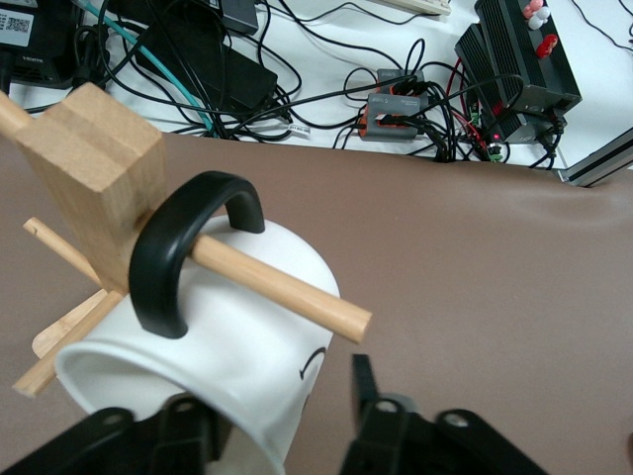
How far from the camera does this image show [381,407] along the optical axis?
0.381ft

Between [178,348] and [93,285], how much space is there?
33.2cm

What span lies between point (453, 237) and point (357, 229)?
0.513 ft

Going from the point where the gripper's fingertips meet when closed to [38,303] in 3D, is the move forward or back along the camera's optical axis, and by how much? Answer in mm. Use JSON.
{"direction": "forward", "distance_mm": 208}

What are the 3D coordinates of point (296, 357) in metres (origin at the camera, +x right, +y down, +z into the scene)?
(-0.009, 0.043, 0.144)

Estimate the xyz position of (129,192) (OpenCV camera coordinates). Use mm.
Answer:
(-53, -14, 106)

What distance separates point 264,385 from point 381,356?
1.172 ft

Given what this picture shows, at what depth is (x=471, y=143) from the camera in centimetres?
67.3

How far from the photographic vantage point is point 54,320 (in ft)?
1.218

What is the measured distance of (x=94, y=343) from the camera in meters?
0.120

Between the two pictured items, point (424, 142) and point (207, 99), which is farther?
point (424, 142)

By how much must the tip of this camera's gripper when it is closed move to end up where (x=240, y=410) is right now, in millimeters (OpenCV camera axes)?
(-14, -10, -45)

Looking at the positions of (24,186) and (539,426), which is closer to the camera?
(24,186)

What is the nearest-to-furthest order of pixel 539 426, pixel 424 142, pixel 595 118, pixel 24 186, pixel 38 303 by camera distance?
pixel 38 303
pixel 24 186
pixel 539 426
pixel 424 142
pixel 595 118

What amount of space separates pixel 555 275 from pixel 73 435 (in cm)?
67.0

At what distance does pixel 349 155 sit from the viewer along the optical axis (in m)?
0.572

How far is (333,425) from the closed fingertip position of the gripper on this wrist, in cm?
28.5

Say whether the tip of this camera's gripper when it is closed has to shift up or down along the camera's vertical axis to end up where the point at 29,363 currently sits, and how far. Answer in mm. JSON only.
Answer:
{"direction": "down", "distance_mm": 51}

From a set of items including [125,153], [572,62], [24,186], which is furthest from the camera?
[572,62]

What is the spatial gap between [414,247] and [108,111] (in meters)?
0.482

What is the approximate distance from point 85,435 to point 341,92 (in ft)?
1.943

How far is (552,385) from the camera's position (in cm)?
52.2

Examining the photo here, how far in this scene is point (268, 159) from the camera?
525 mm

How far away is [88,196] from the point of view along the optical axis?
10.0cm

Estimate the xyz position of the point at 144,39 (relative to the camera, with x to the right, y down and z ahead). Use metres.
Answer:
(-0.229, -0.265, 0.498)

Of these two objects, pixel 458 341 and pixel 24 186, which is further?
pixel 458 341

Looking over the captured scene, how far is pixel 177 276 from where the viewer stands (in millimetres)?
112
